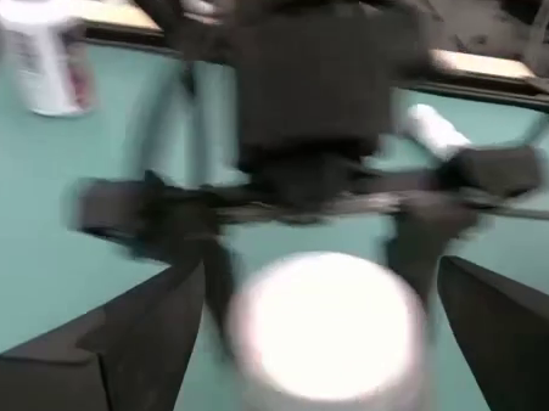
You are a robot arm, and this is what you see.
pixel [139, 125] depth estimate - 0.390 metres
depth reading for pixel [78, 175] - 0.335 metres
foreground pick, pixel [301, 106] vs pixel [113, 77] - pixel [301, 106]
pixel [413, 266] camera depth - 0.149 metres
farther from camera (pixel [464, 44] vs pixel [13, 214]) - pixel [464, 44]
